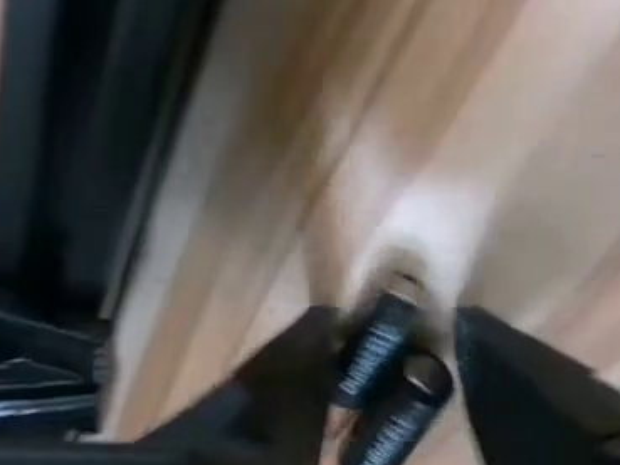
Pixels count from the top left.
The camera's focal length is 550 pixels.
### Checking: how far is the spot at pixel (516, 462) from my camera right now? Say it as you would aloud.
Eight centimetres.

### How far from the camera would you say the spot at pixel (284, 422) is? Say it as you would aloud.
Six centimetres.

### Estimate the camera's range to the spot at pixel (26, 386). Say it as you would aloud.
Seven centimetres.

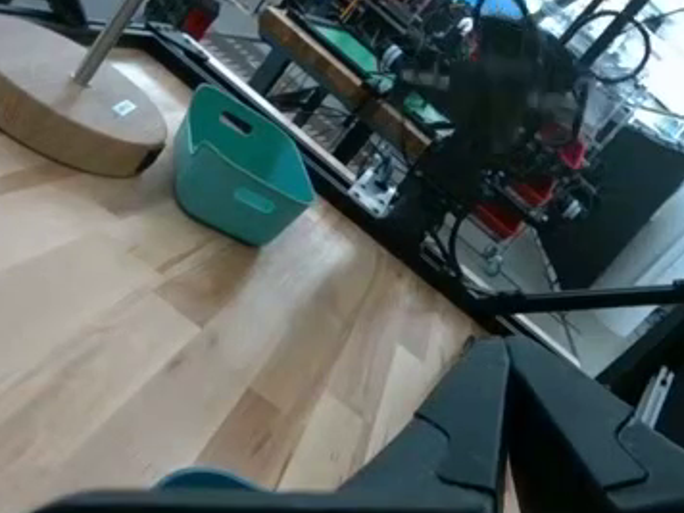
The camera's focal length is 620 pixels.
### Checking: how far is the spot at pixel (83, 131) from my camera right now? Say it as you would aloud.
Forty-five centimetres.

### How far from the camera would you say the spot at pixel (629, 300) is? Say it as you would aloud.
Seventy-three centimetres.

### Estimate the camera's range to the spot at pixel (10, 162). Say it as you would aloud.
Forty-three centimetres.

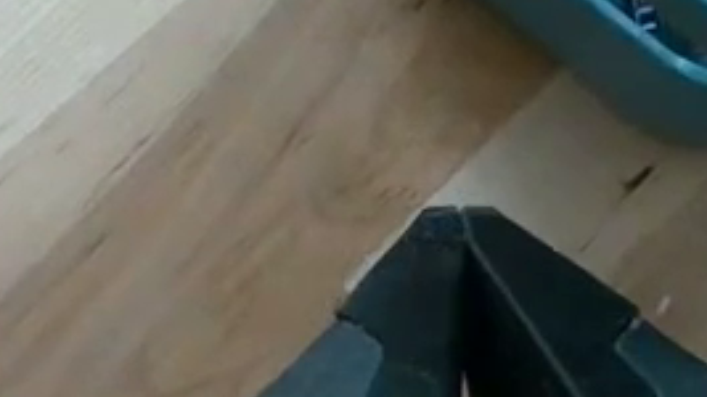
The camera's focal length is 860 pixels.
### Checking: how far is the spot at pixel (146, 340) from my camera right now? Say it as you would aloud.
Twelve centimetres.

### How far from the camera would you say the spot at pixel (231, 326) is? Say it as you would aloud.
Twelve centimetres.

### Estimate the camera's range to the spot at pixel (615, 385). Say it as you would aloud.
Six centimetres.

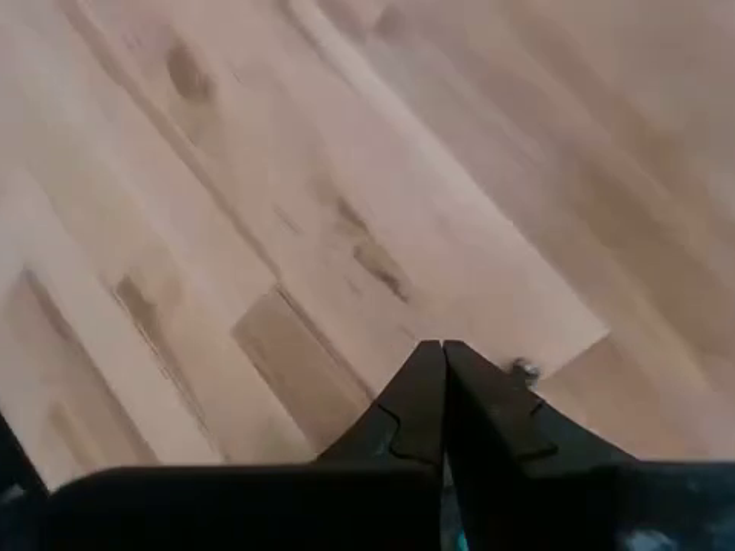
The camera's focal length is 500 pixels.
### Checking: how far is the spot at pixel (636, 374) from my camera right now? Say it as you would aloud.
Sixteen centimetres.

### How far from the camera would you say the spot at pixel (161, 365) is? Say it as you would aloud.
Twenty-six centimetres.

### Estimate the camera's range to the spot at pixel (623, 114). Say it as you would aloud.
Sixteen centimetres.

